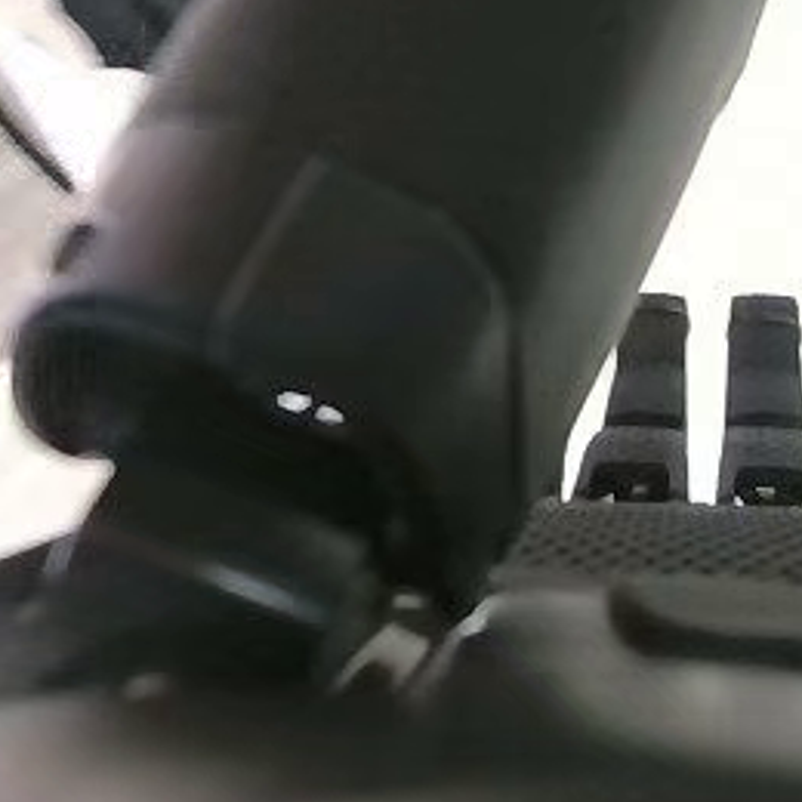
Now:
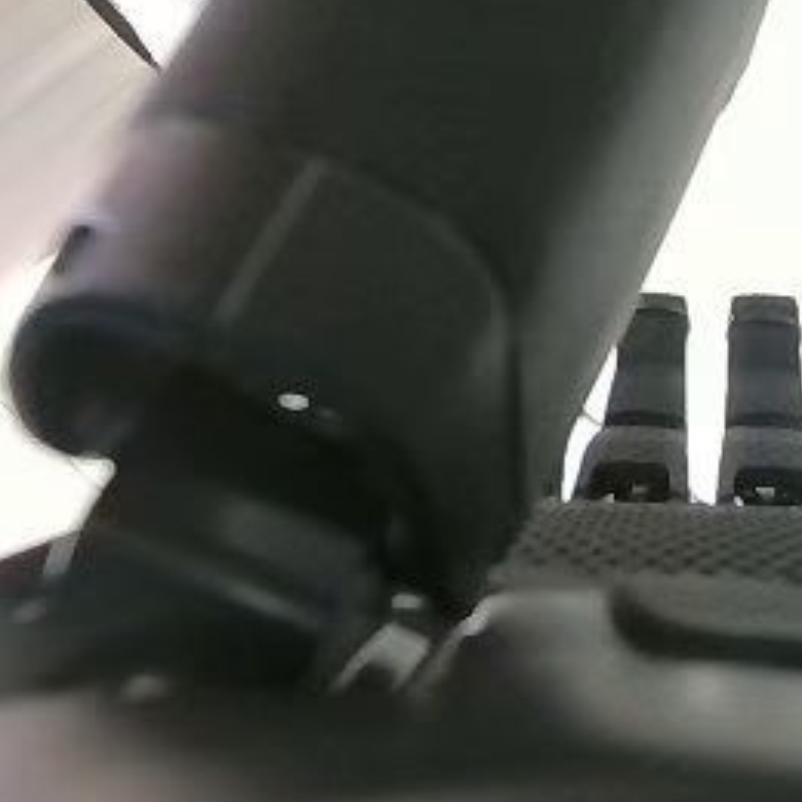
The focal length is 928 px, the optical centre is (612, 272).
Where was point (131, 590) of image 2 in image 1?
on the gripper
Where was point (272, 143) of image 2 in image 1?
on the gripper
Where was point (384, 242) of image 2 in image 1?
on the gripper
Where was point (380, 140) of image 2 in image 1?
on the gripper
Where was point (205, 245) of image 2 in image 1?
on the gripper
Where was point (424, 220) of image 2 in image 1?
on the gripper
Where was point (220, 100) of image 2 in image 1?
on the gripper
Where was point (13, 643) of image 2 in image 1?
on the gripper
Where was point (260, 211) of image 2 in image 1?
on the gripper
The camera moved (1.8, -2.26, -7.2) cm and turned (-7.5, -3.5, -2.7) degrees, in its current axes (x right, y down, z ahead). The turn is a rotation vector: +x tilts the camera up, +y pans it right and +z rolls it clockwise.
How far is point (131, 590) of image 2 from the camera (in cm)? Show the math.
Same point in image 1: it moves with the camera, so can't triangulate
Estimated depth: about 5.2 cm
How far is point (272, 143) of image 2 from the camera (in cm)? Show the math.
Same point in image 1: it moves with the camera, so can't triangulate
Estimated depth: about 5.5 cm
